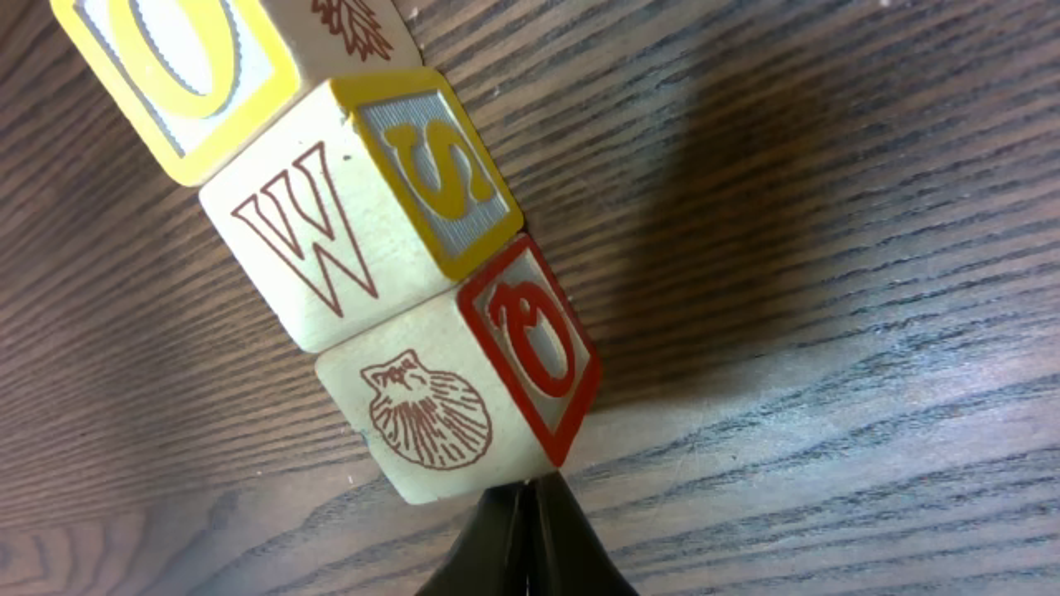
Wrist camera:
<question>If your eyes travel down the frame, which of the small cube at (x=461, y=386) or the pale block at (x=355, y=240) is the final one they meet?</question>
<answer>the small cube</answer>
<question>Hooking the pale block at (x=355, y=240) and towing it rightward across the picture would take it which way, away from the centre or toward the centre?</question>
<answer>toward the centre</answer>
